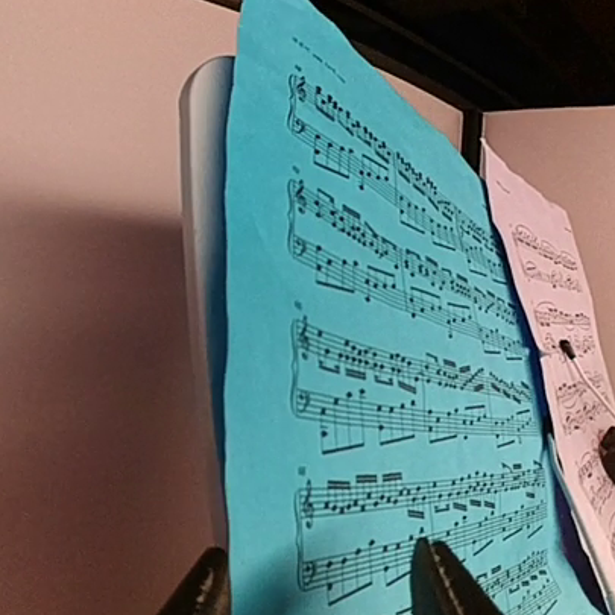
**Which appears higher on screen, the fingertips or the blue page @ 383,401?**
the blue page @ 383,401

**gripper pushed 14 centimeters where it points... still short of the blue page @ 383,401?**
no

